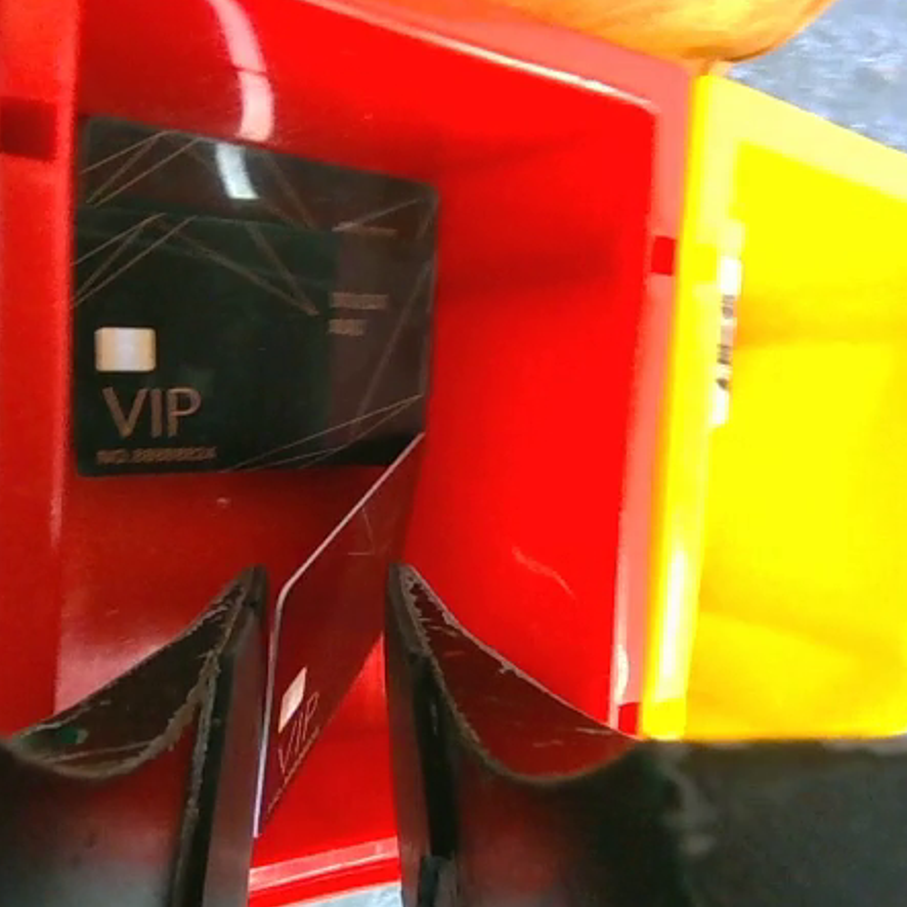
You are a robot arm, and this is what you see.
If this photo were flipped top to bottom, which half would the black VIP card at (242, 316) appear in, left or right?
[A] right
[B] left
[B] left
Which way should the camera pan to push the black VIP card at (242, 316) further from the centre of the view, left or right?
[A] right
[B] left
[A] right
